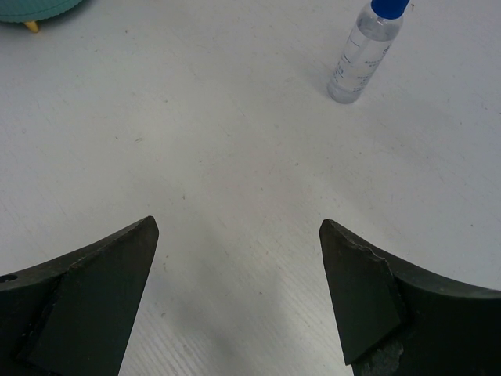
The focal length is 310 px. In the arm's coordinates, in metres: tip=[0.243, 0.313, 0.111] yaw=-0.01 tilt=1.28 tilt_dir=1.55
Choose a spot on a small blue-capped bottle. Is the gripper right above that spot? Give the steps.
Small blue-capped bottle: pixel (380, 19)
Spot straight below the gripper: (236, 260)
Error right in the image ≈ 0.094 m
Error up in the image ≈ 0.149 m
Image right, in the arm's axes = (cos(yaw), sin(yaw)) = (cos(-0.01), sin(-0.01)) = (1.000, -0.010)
Image up, in the arm's axes = (-sin(yaw), cos(yaw)) = (0.010, 1.000)
Move = error right × image right + error up × image up = 0.094 × (1.000, -0.010) + 0.149 × (0.010, 1.000) = (0.095, 0.148) m
Target = tip + move = (0.243, 0.313) + (0.095, 0.148) = (0.338, 0.461) m
Distance to move = √(0.095² + 0.148²) = 0.176 m
Lined up (within 0.02 m)? 0.176 ≥ 0.02, so no
